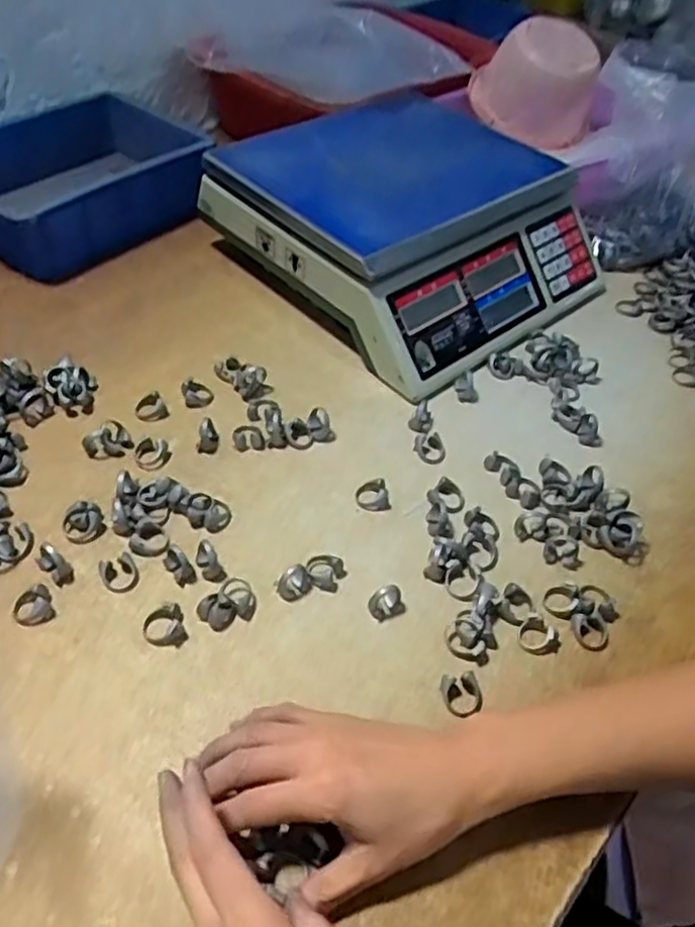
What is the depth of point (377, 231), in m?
0.65
